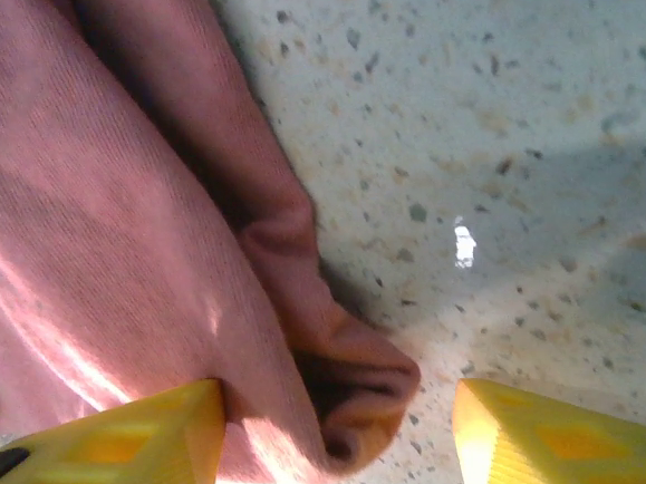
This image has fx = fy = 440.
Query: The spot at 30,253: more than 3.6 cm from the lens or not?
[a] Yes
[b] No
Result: a
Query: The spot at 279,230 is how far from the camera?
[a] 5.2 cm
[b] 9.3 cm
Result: b
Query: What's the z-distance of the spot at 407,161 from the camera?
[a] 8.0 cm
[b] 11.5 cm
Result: a
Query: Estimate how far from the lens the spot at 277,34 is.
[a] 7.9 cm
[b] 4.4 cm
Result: a
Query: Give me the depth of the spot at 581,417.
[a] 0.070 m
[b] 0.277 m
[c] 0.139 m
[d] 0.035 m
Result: a
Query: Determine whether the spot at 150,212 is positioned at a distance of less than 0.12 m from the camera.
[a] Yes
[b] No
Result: a
